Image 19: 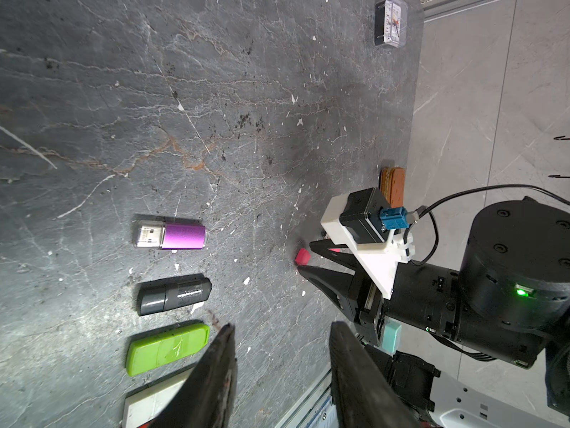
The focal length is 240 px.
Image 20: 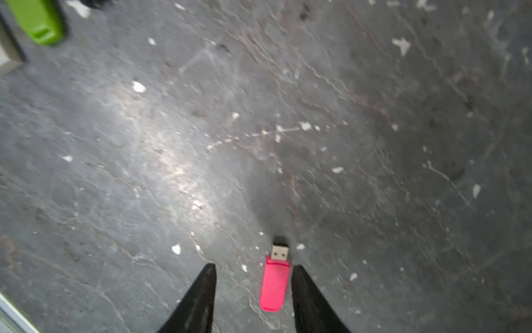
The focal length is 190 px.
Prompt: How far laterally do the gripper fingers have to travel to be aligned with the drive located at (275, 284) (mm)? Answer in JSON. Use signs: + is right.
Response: {"right_mm": 14}

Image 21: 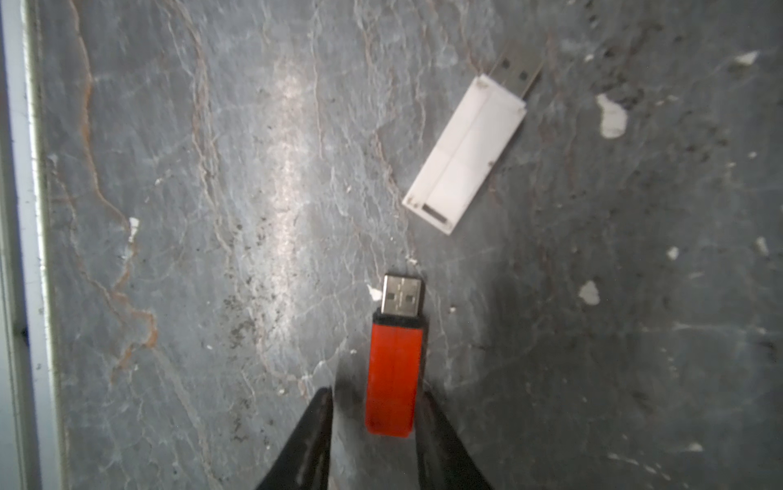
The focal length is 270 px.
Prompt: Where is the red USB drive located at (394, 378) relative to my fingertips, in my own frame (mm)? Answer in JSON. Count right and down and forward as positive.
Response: {"right_mm": 5, "down_mm": -11, "forward_mm": 0}

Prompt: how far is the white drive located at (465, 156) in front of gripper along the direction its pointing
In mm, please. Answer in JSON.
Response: {"value_mm": 22}

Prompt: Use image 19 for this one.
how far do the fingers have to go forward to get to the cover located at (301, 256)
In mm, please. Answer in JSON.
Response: {"value_mm": 173}

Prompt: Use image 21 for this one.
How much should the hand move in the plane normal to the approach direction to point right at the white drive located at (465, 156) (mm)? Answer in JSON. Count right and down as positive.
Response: {"right_mm": 26, "down_mm": -73}

